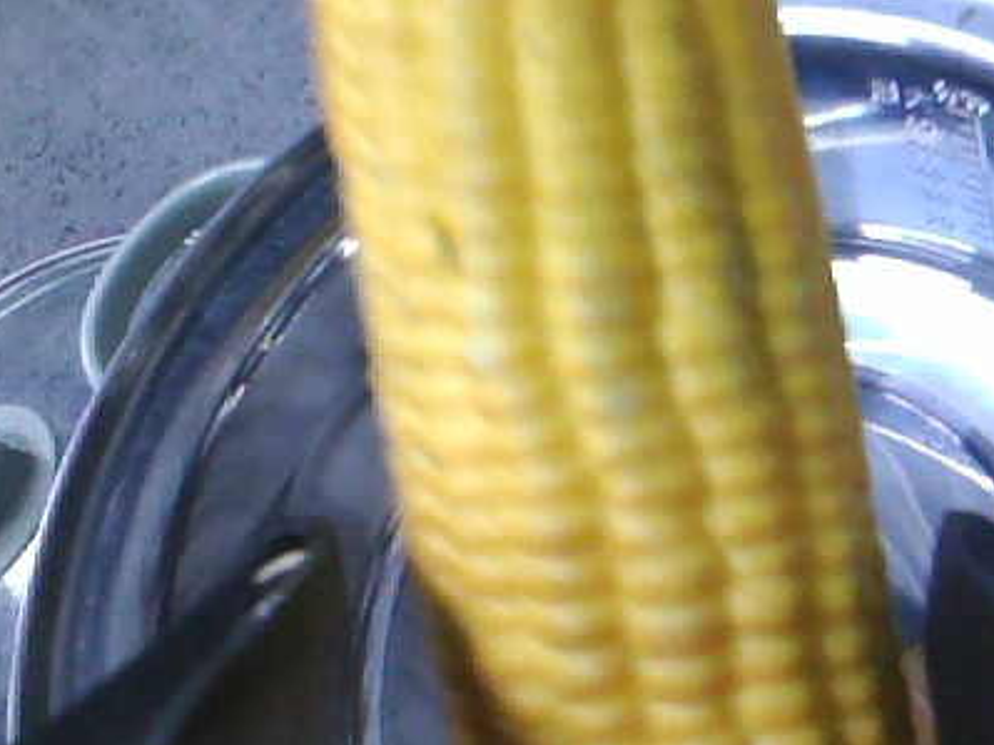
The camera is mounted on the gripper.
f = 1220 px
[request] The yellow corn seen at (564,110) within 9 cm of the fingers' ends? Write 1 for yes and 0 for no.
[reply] 1
